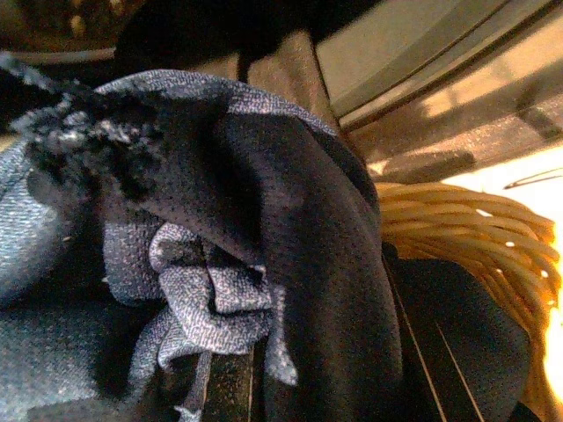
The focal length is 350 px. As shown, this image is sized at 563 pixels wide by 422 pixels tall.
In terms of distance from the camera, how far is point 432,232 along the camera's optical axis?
0.393 ft

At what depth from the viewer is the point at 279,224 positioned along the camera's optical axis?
0.211 ft

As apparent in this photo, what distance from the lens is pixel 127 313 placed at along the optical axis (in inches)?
3.06

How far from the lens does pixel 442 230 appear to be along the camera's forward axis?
0.392 feet

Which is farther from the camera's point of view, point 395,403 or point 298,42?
point 298,42

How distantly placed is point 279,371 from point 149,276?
35mm

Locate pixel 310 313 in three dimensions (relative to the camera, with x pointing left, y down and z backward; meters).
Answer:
(-0.006, 0.019, -0.062)

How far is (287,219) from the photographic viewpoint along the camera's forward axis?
0.210 ft

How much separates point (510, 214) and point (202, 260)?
0.11m

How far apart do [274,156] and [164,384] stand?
54mm

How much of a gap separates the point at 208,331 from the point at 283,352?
17 millimetres

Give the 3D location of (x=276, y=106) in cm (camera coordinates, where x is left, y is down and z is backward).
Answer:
(0.0, -2.2, -7.4)

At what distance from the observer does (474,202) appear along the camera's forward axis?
0.12 metres

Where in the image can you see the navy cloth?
(265,229)

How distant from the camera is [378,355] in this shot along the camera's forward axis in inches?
2.57

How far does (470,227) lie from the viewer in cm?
11.8
